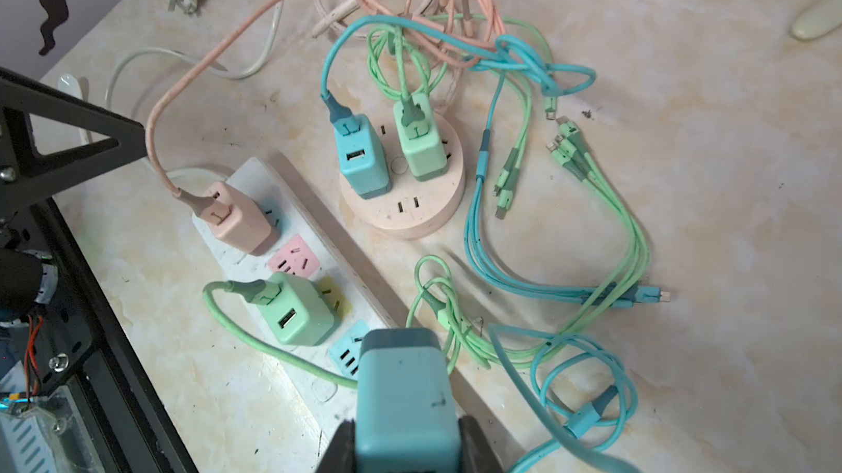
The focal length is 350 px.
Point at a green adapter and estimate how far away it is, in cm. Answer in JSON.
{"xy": [419, 138], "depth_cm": 22.6}
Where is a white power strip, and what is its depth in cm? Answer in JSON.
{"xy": [330, 401], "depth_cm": 24.2}
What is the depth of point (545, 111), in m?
0.294
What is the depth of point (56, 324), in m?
0.327
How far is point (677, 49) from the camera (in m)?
0.285
